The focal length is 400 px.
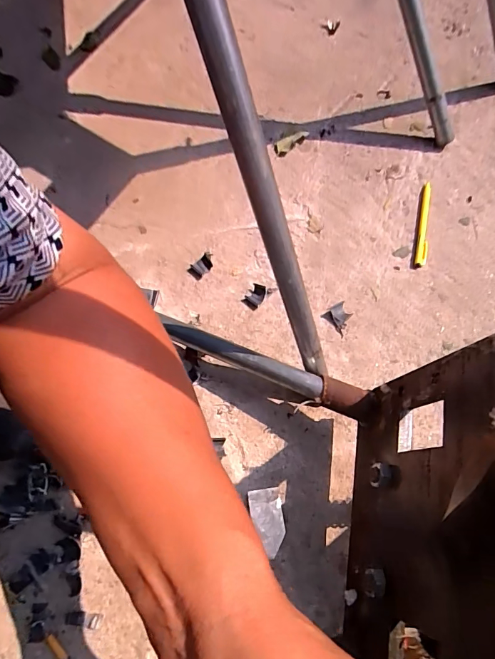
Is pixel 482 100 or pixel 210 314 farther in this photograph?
pixel 482 100

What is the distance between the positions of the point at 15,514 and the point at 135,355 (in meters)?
0.341

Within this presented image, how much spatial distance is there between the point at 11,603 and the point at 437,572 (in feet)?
1.431

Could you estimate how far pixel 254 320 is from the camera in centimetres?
52.6

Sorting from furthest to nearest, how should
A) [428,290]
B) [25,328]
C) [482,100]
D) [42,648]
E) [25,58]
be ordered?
1. [25,58]
2. [482,100]
3. [428,290]
4. [42,648]
5. [25,328]

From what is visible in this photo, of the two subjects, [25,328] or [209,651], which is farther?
[25,328]

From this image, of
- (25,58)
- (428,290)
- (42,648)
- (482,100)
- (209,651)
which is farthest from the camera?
(25,58)

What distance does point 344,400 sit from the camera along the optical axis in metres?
0.390

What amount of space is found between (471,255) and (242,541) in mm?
510

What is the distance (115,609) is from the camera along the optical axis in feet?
1.318

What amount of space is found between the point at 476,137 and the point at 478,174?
6.3cm

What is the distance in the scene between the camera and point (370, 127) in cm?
61.8

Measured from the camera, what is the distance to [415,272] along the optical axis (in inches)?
20.47

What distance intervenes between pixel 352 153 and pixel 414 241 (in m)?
0.160

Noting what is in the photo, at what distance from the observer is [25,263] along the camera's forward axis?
21.5 cm

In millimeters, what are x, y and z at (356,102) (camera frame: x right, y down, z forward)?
(171, -315, 637)

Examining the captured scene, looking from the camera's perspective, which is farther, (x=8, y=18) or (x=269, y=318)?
(x=8, y=18)

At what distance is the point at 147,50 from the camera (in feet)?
2.298

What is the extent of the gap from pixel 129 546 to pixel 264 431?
30.1cm

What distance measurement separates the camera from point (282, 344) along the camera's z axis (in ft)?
1.661

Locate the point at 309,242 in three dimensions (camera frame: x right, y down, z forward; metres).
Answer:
(0.091, -0.105, 0.559)

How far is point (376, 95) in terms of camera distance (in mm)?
637

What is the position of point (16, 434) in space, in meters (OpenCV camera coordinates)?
(-0.249, 0.127, 0.481)
